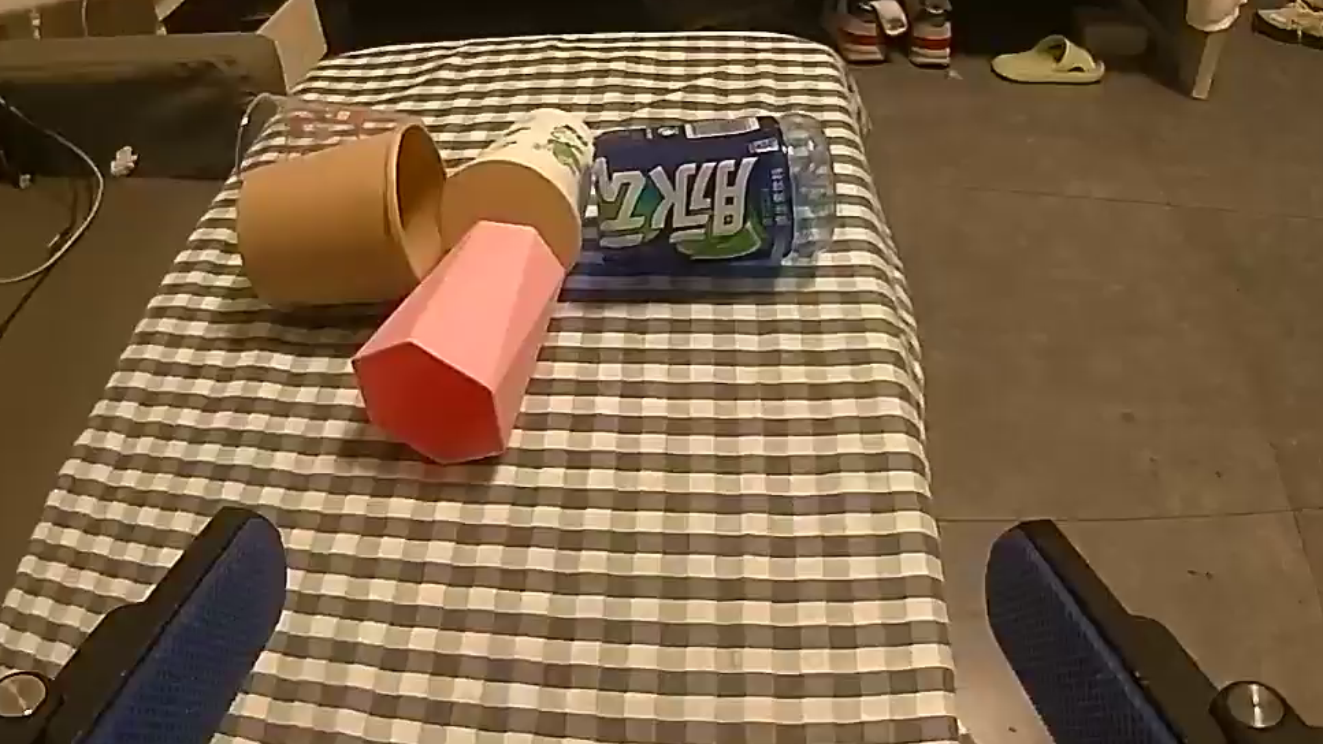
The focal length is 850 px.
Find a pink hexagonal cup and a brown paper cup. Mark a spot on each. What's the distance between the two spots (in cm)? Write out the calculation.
Pink hexagonal cup: pixel (446, 367), depth: about 30.5 cm
Brown paper cup: pixel (339, 224), depth: about 36.0 cm
Offset in the image plane: about 8.4 cm
Depth offset = 36.0 - 30.5 = 5.5 cm
Total distance = sqrt(offset in the image plane^2 + depth offset^2) = sqrt(8.4^2 + 5.5^2) = 10.0 cm
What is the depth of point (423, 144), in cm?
40.2
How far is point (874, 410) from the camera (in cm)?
34.9
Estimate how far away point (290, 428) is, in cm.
35.8
